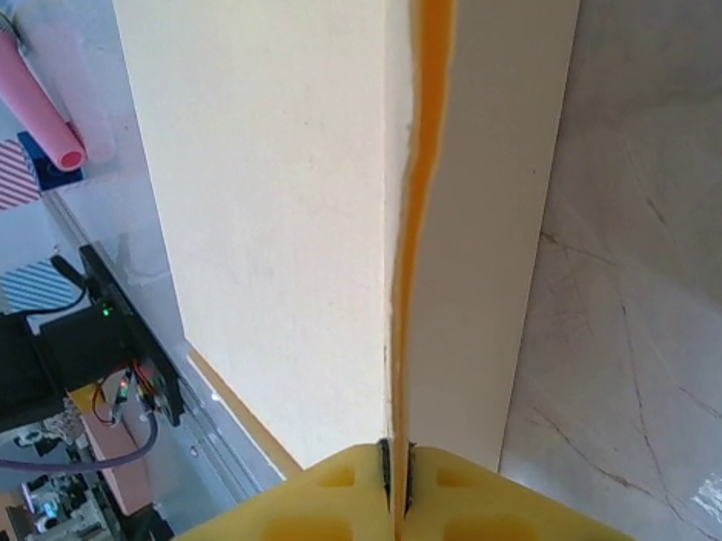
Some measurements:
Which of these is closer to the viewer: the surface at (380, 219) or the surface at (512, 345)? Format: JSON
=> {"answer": "surface at (380, 219)"}
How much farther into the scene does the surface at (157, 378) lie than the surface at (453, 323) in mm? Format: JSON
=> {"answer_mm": 377}
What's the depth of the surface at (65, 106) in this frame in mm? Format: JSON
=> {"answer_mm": 441}
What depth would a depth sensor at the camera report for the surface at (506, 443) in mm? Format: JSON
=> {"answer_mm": 152}
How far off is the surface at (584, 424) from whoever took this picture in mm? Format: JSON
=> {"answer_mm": 127}
